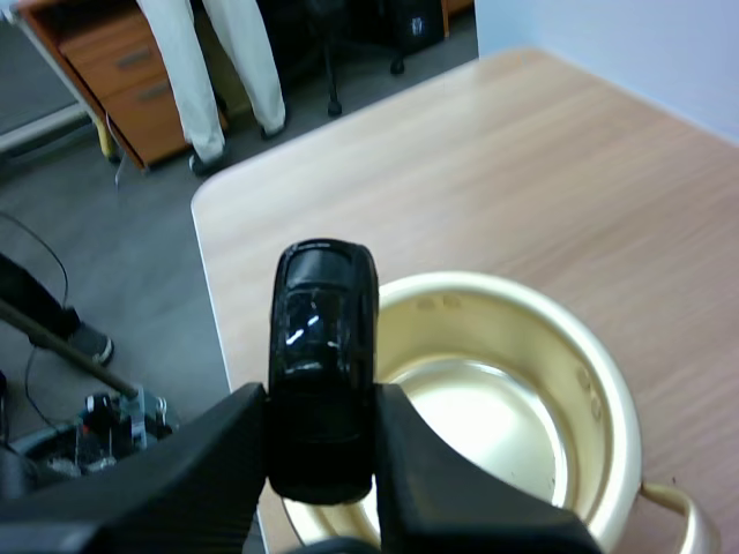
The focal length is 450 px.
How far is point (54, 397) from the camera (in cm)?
115.6
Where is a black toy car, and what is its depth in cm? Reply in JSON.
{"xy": [325, 364], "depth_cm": 10.7}
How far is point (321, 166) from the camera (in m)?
0.471
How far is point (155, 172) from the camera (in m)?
1.720
